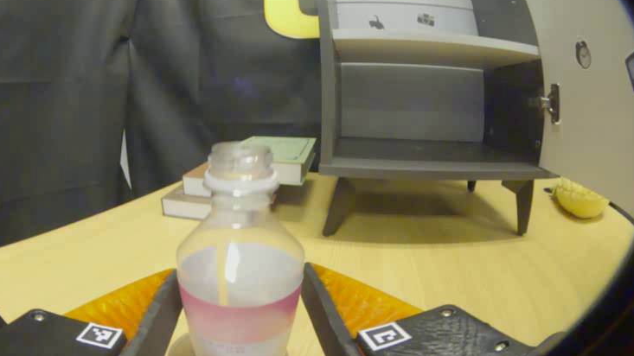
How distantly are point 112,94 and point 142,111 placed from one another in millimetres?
138

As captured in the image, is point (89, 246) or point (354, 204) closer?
point (89, 246)

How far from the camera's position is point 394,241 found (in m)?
0.436

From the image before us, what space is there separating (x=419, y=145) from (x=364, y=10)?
1.241 ft

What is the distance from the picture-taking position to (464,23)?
1.690ft

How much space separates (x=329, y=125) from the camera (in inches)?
14.68

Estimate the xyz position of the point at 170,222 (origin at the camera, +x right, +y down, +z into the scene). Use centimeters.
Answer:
(-26.5, 10.4, 46.0)

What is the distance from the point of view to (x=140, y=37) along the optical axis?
28.45 inches

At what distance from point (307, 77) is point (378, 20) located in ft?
0.925

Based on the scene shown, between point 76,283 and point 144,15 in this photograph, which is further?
point 144,15

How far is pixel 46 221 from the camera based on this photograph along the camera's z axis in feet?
1.762

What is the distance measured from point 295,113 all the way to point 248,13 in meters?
0.398

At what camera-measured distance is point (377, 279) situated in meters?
0.341

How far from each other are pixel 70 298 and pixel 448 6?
0.947m

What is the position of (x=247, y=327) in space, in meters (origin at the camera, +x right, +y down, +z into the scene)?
(-0.026, 0.081, 0.111)

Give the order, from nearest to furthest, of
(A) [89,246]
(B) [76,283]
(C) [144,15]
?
(B) [76,283], (A) [89,246], (C) [144,15]

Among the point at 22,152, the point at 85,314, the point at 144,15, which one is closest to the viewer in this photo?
the point at 85,314

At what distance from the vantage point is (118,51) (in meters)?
0.688

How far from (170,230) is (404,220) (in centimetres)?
42.5

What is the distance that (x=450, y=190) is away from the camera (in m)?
0.658

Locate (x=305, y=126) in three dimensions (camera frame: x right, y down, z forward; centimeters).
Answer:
(-3.0, -16.8, 78.8)

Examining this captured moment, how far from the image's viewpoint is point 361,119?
24.34 inches
